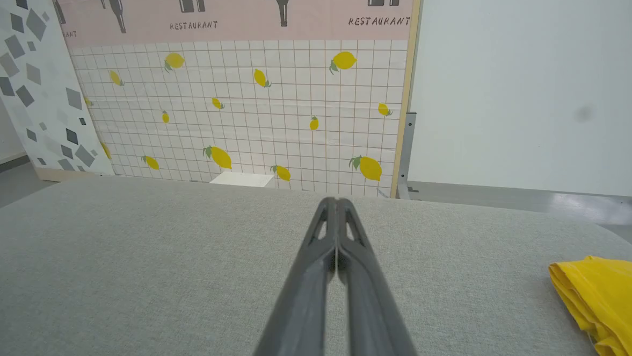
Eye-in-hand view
distance from the pink strip @ 305,9 to the surface at 471,333? Measure in centimetres.
Answer:
Roughly 86.0 cm.
Could you estimate how far the surface at 122,292 is from the camera? Measure in centimetres.
Answer:
Roughly 27.6 cm.
Of the two, the lemon-print panel @ 251,122 and the pink strip @ 305,9, which is closest to the camera?
Answer:
The pink strip.
If I'm looking through this camera, how far away is the surface at 262,113? Measure in centimetres.
Answer:
Roughly 95.1 cm.
Estimate the camera's range to the surface at 455,247. Measure in centimetres.
Answer:
Roughly 32.5 cm.
in the picture how much farther away the surface at 160,260 is than the surface at 471,333
Measure in centimetres.
Answer:
Roughly 9.5 cm.
Report the point-to-point distance between the surface at 160,260 and the lemon-print panel @ 251,122. Measure in centimetres.
Answer:
Roughly 72.6 cm.
